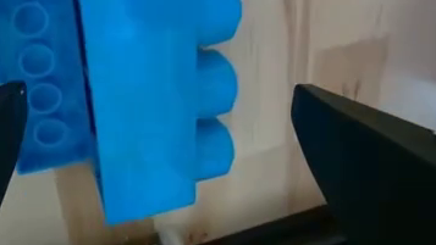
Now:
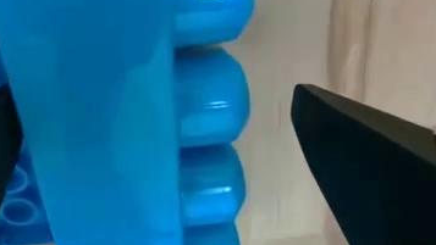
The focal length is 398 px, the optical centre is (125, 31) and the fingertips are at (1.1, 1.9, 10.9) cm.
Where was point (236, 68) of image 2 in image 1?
out of view
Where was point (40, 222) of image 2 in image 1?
[70, 143]
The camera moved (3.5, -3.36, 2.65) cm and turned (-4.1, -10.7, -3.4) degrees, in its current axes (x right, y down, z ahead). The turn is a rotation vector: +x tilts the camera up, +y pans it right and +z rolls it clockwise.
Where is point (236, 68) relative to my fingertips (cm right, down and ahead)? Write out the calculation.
In image 1: out of view, so can't triangulate
Depth by eye ≈ 10.6 cm
Right of the camera = (x - centre x) * depth / focal length = (236 - 125) * 10.6 / 398 = 3.0 cm
Down from the camera = (y - centre y) * depth / focal length = (68 - 31) * 10.6 / 398 = 1.0 cm
Offset = (right, down, depth) - fingertips = (3.0, 1.0, 10.6) - (1.1, 1.9, 10.9) = (1.9, -0.9, -0.3) cm
Between the fingers? yes
